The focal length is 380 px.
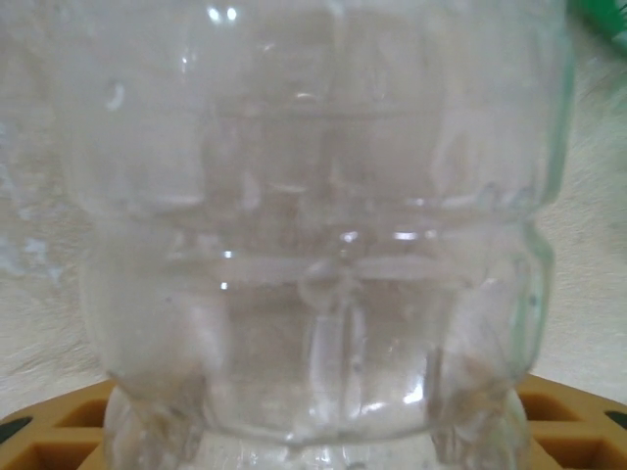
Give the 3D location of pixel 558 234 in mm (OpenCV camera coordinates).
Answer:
(73, 1, 110)

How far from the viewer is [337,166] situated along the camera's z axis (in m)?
0.104

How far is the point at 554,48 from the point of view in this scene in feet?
0.334

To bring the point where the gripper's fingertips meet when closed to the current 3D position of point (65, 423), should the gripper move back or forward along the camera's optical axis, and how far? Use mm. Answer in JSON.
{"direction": "back", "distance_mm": 30}

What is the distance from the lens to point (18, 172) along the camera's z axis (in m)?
0.103

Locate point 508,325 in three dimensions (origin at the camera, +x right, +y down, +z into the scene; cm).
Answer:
(5.9, 2.8, 11.2)

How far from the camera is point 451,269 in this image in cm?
10.9

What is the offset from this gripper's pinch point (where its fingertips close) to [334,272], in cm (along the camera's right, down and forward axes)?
(0.6, -2.3, 1.3)

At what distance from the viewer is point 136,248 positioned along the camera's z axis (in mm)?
107

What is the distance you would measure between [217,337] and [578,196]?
10.9 cm

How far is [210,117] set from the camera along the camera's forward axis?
4.03 inches

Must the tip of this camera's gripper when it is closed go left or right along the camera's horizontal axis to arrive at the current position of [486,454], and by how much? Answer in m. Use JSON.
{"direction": "right", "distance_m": 0.024}

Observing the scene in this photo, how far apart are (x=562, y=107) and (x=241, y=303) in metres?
0.104

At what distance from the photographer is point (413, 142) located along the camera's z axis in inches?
4.13

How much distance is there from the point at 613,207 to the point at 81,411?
0.142m

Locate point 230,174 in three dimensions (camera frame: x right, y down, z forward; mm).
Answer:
(-21, -16, 104)

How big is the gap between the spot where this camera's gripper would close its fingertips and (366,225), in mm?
42

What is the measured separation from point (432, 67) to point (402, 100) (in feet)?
0.039

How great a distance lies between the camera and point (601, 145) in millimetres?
108

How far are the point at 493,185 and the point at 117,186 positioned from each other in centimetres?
10.4

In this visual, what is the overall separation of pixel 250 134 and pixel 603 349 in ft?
0.404

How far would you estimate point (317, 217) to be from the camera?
0.106 metres
